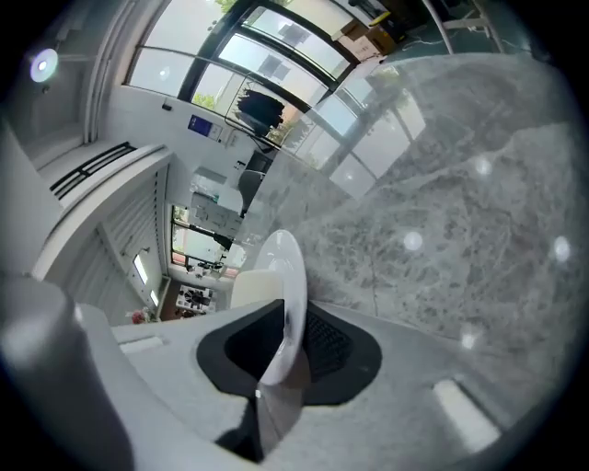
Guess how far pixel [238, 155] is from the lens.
250.4 centimetres
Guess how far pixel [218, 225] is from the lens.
314.0 centimetres
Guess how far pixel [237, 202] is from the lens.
278.9 centimetres
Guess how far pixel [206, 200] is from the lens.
265.2 centimetres
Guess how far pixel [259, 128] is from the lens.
208.0 centimetres
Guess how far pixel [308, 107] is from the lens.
217.4 centimetres
